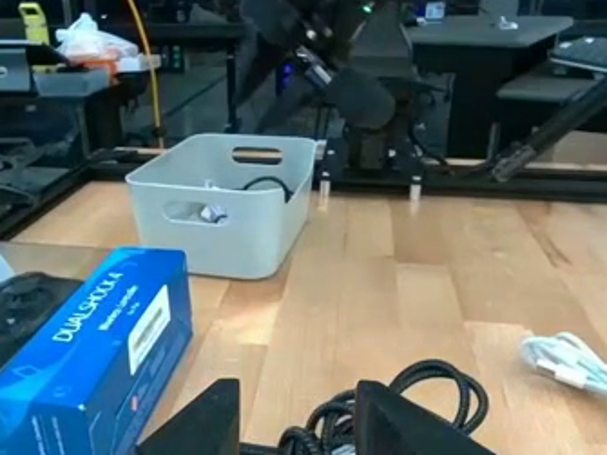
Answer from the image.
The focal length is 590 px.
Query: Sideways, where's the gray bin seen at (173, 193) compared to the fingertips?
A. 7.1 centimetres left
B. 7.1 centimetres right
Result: A
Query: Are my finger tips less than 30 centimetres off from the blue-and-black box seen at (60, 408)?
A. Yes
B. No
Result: A
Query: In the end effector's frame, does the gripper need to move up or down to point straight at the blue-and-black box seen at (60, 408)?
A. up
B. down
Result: B
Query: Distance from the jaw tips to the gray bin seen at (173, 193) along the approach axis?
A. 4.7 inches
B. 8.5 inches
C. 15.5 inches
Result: C
